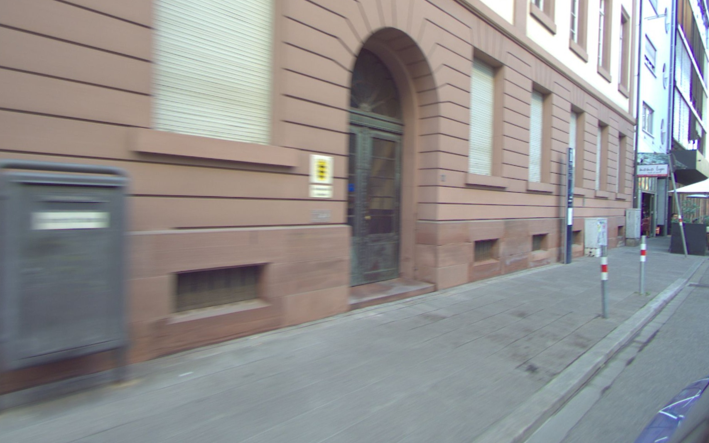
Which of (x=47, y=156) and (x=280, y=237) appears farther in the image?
(x=280, y=237)

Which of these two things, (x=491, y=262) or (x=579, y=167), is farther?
(x=579, y=167)

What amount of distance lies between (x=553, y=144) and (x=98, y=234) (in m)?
10.2

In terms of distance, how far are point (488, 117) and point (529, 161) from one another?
5.54 ft

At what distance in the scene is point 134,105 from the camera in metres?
3.27

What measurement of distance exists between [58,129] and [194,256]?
55.5 inches

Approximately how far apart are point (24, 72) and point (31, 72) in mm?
49

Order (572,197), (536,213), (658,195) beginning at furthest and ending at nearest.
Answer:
(658,195) > (572,197) > (536,213)

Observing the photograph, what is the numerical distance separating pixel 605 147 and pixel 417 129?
10497 millimetres

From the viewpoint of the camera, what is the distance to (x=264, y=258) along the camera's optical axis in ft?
13.8

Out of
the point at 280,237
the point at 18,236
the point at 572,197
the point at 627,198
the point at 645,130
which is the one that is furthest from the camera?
the point at 645,130

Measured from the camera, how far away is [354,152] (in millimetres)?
6140

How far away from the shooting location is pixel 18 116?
9.02ft

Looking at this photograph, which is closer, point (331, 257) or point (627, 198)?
point (331, 257)

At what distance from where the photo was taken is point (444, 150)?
6681 mm

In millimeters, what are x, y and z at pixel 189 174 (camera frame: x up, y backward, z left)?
(407, -3645, 1486)

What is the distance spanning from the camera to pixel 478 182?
296 inches

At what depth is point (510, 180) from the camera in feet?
27.7

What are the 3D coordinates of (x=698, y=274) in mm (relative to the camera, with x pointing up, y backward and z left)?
(-1188, -9945, -8028)

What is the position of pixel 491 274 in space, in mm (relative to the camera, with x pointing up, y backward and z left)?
(-956, -7910, -2570)

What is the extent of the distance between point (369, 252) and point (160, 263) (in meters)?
3.55

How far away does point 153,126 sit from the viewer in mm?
3423

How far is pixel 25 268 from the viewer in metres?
2.38
